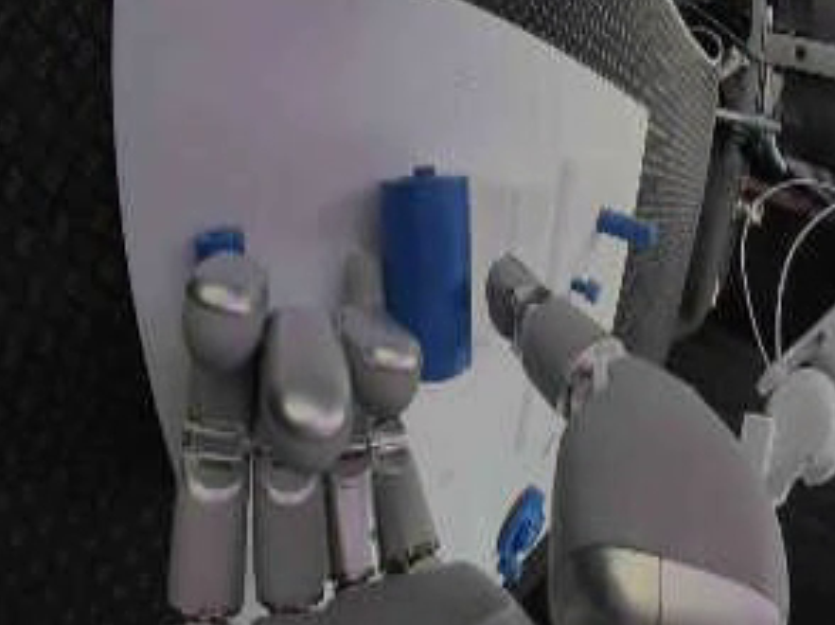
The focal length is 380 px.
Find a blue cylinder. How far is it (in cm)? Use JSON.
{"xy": [424, 217], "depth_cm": 12.3}
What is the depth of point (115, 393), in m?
0.095
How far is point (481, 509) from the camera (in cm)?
28.0
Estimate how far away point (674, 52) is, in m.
0.330
